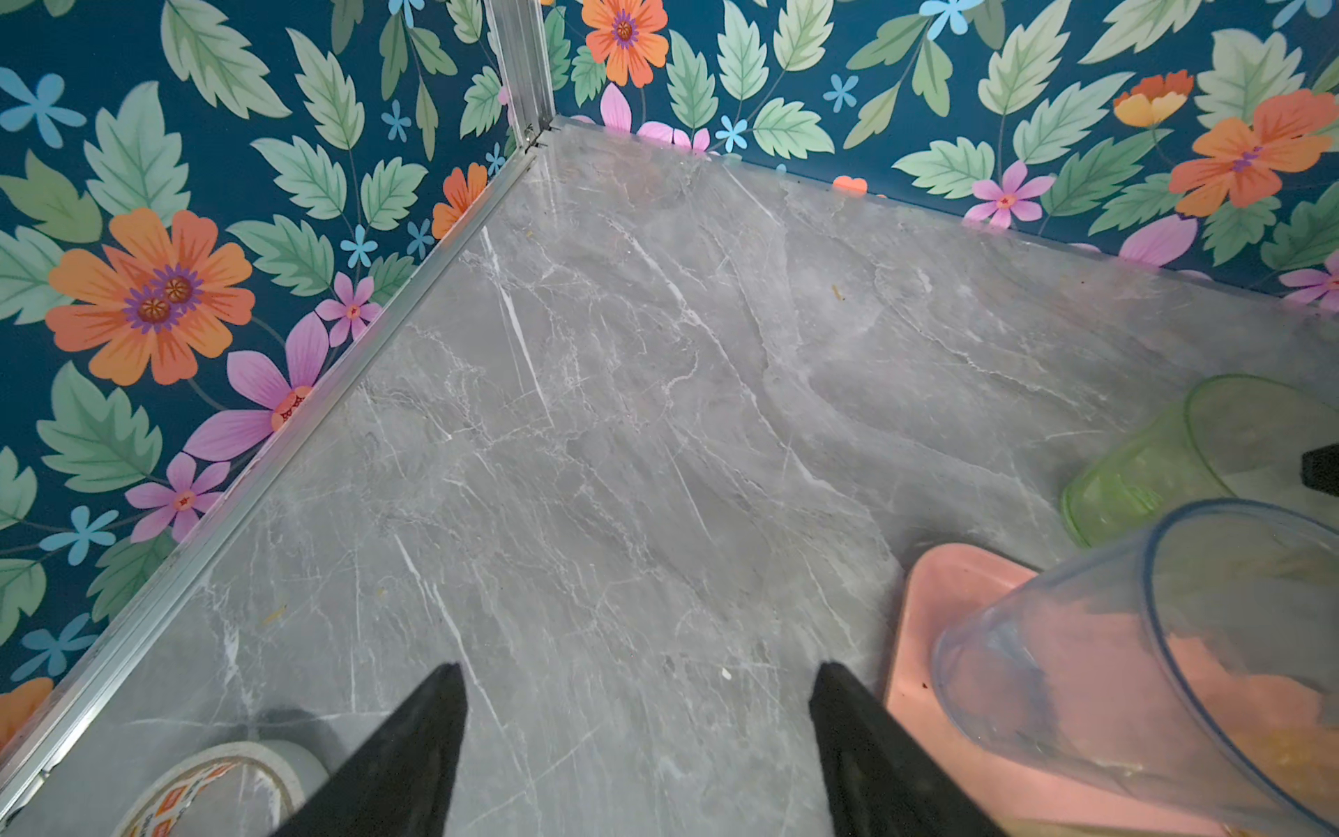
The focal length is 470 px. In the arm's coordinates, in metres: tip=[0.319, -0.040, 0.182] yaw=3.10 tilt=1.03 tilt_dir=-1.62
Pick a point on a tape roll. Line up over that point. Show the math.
Tape roll: pixel (217, 789)
Where the gripper would land: (633, 721)
Offset right in the image ≈ -0.201 m
Offset up in the image ≈ -0.025 m
Image right, in the arm's axes = (cos(yaw), sin(yaw)) = (cos(3.10), sin(3.10)) = (-0.999, 0.042)
Image up, in the arm's axes = (-sin(yaw), cos(yaw)) = (-0.042, -0.999)
Move = offset right · image right + offset up · image up = -0.201 · (-0.999, 0.042) + (-0.025) · (-0.042, -0.999) = (0.202, 0.017) m
Goal = tip + move = (0.319, -0.040) + (0.202, 0.017) = (0.521, -0.023) m
Distance to move = √(0.202² + 0.017²) = 0.203 m
Lined up before moving (within 0.02 m)? 0.203 ≥ 0.02, so no
